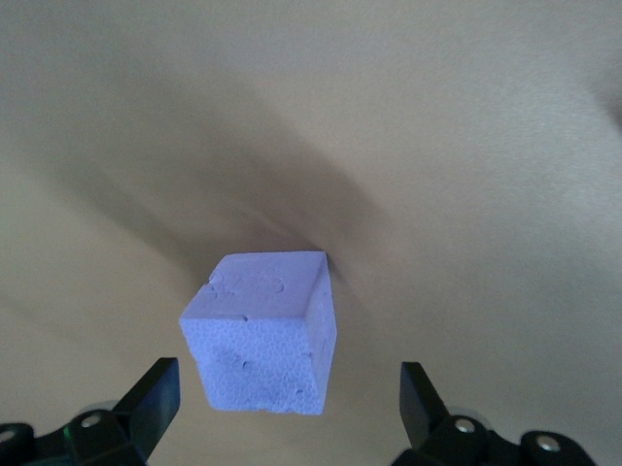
Depth reading at the point at [93, 51]? Reply in plain English.
Answer:
That's 17.4 cm.
Depth reading at the point at [89, 300]? Reply in plain English.
Answer:
That's 24.6 cm.
Depth reading at the point at [388, 291]? Reply in plain English.
Answer:
That's 20.7 cm.
Depth reading at the point at [453, 383]? Reply in plain English.
Answer:
That's 22.7 cm.
Depth reading at the point at [34, 256]? Reply in plain English.
Answer:
That's 23.6 cm.
Depth reading at the point at [554, 406]? Reply in plain English.
Answer:
That's 22.3 cm.
Roughly how far is the point at [453, 383] from the point at [554, 406] in the actual scene? Reply in plain English.
Answer:
roughly 6.0 cm
is the point at [381, 164] closer than 8 cm to the camera
Answer:
Nope
